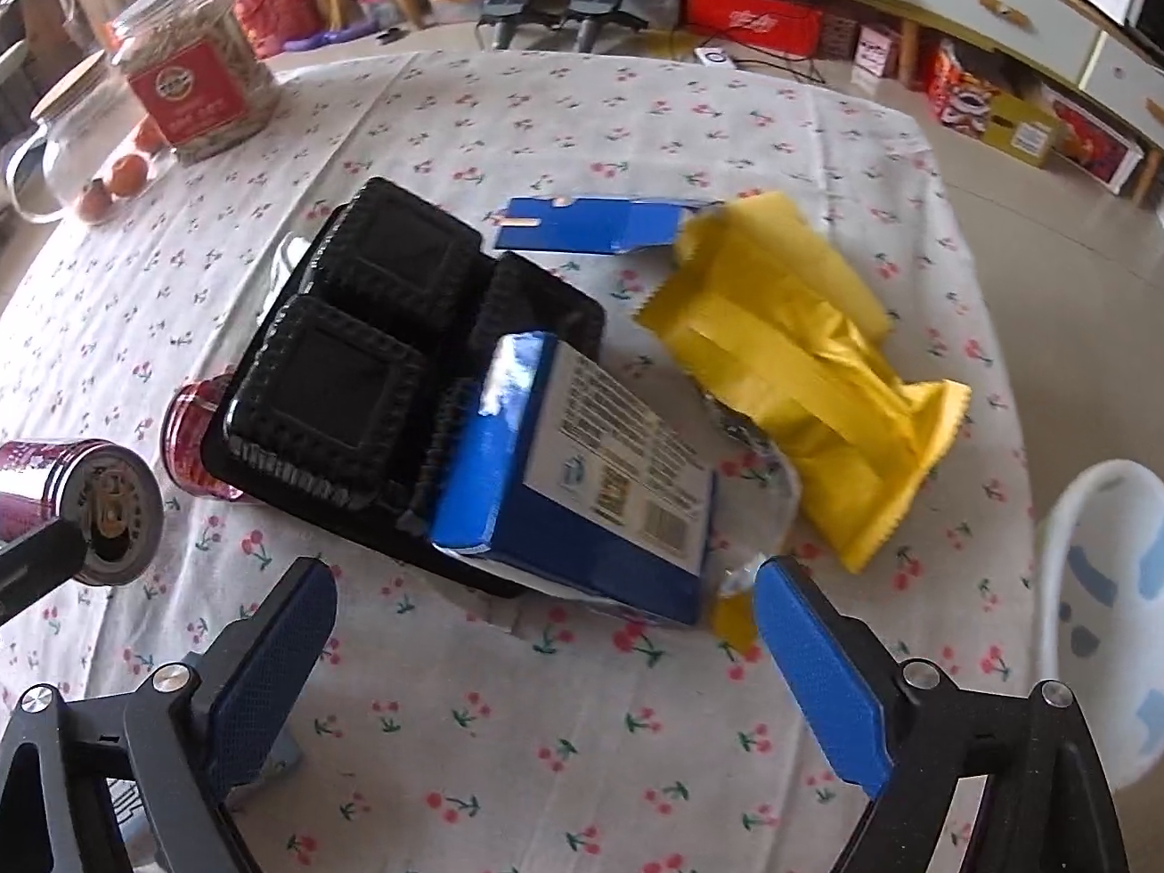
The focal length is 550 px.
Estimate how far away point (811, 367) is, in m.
0.170
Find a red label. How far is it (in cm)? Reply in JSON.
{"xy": [189, 92], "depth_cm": 29.0}
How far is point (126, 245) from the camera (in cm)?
31.1
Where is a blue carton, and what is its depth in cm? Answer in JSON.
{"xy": [570, 490], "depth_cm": 13.1}
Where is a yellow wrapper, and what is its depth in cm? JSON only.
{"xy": [758, 325], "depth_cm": 17.8}
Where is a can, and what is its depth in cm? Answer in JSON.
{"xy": [194, 405], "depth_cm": 19.2}
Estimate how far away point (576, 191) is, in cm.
27.3
